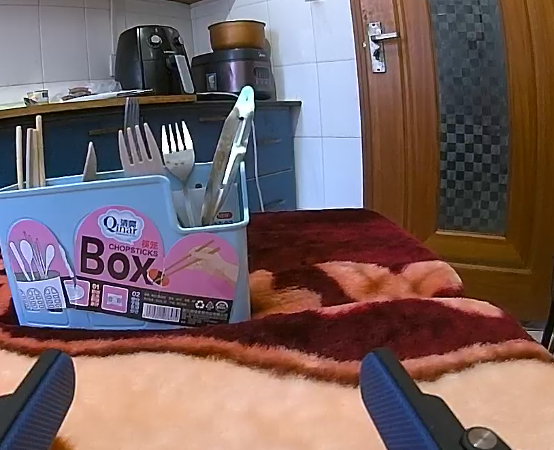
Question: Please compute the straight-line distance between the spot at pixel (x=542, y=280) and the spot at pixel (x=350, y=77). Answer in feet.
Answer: 3.3 feet

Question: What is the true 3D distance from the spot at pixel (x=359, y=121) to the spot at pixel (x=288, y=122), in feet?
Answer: 0.9 feet

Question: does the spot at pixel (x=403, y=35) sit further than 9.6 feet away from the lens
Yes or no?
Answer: no

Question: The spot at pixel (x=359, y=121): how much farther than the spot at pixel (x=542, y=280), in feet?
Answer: 0.9 feet

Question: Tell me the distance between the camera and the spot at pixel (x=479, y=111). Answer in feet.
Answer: 4.1 feet

